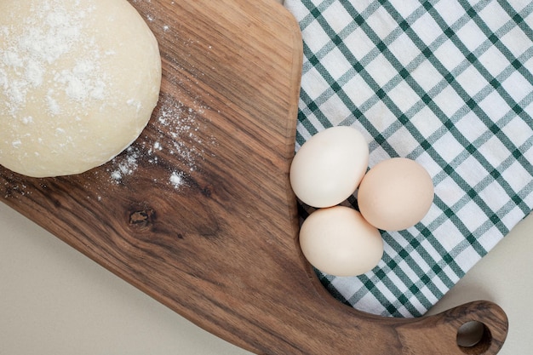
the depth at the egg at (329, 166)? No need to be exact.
~55 centimeters
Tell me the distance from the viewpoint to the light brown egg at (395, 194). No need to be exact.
~54 centimeters
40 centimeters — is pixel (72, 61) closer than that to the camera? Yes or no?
no
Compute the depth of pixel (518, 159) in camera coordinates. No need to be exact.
~60 centimeters
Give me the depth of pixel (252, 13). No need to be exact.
~58 centimeters
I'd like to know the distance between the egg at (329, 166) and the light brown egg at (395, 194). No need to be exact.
~4 centimeters
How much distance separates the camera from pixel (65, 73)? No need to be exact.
~53 centimeters
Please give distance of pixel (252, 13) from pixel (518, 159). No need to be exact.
~21 centimeters
